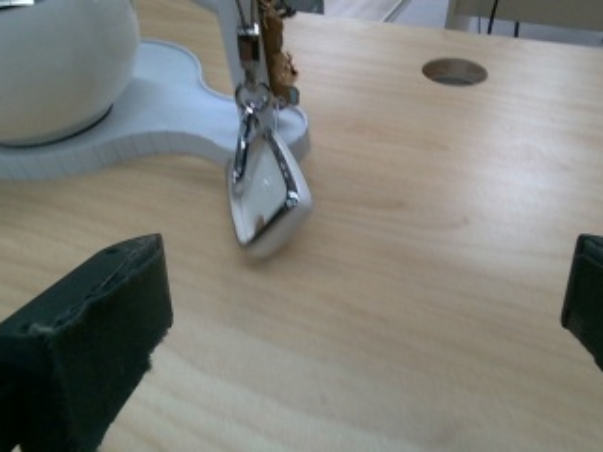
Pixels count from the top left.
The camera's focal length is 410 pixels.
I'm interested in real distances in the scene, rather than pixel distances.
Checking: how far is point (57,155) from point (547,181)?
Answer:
10.6 in
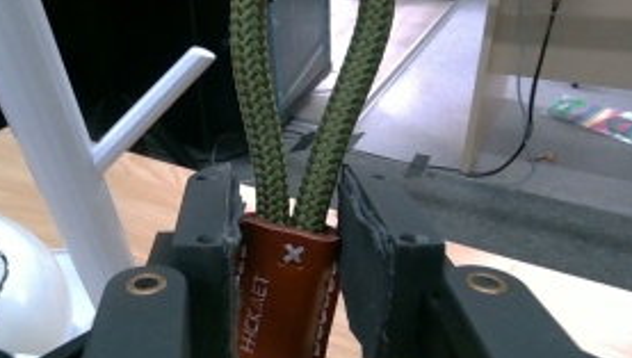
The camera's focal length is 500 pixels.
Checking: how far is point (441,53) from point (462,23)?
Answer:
16.3 in
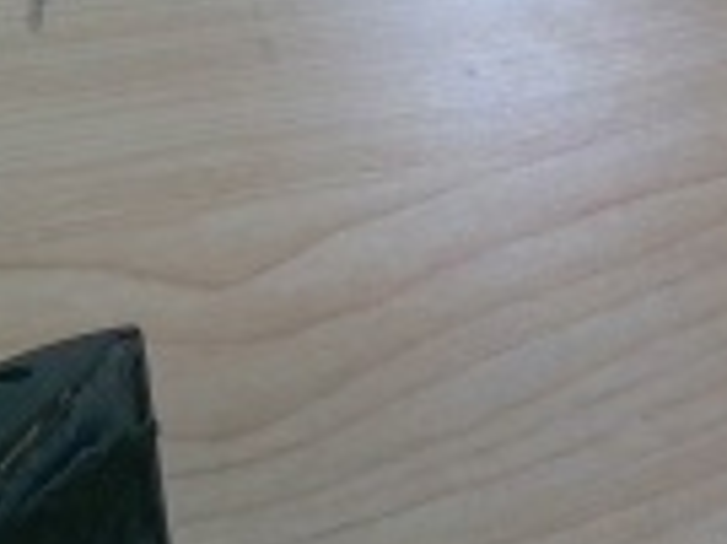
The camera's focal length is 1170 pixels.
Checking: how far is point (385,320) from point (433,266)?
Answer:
0.4 in
